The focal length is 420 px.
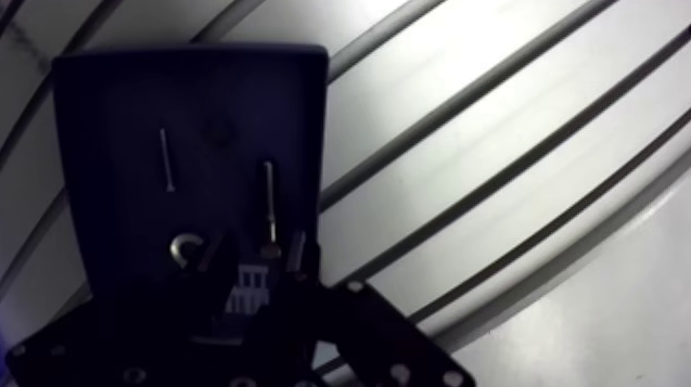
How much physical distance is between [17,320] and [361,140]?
299mm

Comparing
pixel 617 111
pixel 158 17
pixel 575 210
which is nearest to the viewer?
pixel 158 17

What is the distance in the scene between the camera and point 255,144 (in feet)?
0.630

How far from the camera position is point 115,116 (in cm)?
18.2

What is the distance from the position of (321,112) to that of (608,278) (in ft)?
0.711

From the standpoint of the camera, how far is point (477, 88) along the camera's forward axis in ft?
0.653

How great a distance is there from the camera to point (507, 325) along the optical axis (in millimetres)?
243

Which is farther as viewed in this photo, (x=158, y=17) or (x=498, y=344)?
(x=498, y=344)

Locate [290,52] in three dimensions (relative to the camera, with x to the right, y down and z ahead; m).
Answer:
(-0.022, -0.056, 0.157)

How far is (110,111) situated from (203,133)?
0.170 ft

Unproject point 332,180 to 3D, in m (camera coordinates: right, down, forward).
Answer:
(-0.007, -0.007, 0.210)

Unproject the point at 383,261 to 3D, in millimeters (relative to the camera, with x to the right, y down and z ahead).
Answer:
(22, 39, 238)

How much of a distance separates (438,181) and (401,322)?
115 millimetres

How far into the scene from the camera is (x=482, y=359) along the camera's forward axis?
0.829 ft

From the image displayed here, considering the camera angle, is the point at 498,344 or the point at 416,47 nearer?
the point at 416,47

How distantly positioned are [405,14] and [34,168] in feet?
0.731

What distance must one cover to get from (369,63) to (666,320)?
0.314 meters

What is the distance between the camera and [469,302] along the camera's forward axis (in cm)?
25.0

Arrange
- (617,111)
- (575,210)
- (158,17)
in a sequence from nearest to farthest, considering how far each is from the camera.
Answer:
1. (158,17)
2. (617,111)
3. (575,210)

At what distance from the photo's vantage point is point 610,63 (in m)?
0.188

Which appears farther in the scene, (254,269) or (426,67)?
(254,269)

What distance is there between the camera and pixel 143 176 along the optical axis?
196 mm

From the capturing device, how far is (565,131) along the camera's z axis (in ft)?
0.686
